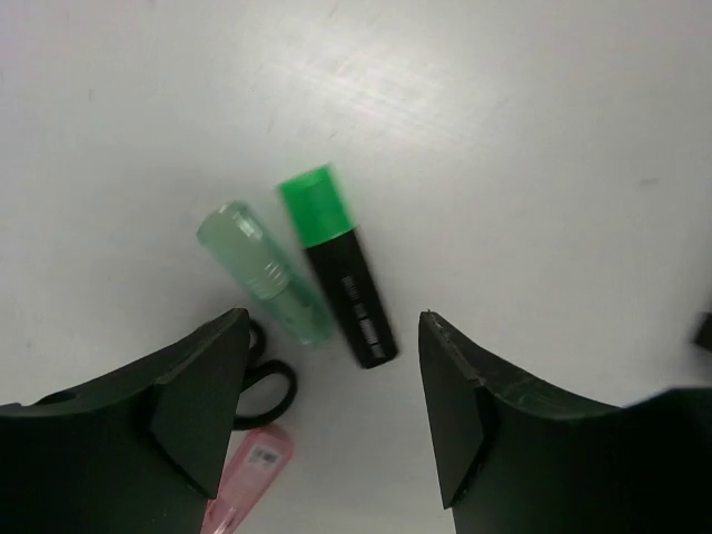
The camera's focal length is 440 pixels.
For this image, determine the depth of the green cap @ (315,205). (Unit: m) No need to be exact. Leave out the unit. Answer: 0.20
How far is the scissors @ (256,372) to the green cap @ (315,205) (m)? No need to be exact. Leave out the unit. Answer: 0.09
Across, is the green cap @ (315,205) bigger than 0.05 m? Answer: No
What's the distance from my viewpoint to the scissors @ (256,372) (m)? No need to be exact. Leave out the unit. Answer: 0.23
